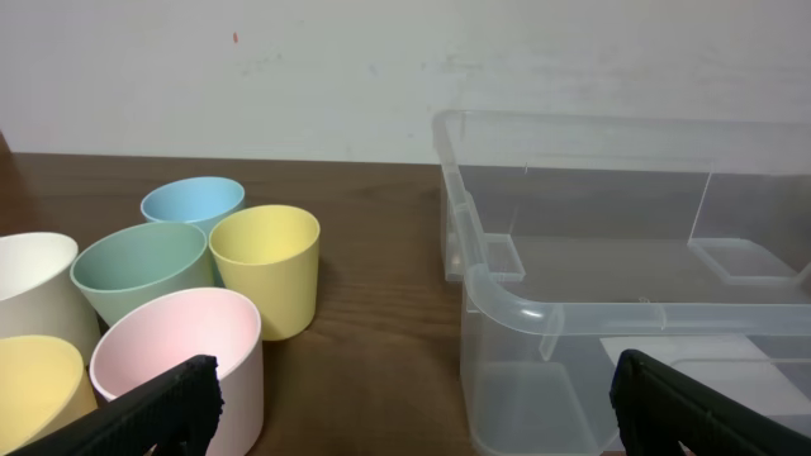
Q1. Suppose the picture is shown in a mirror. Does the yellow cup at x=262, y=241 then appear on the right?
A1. yes

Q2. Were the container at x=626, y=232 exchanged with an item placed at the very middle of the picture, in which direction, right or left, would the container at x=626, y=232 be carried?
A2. left

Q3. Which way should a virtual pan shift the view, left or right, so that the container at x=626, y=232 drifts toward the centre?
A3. right

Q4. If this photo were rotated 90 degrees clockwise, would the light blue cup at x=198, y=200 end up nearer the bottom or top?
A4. top

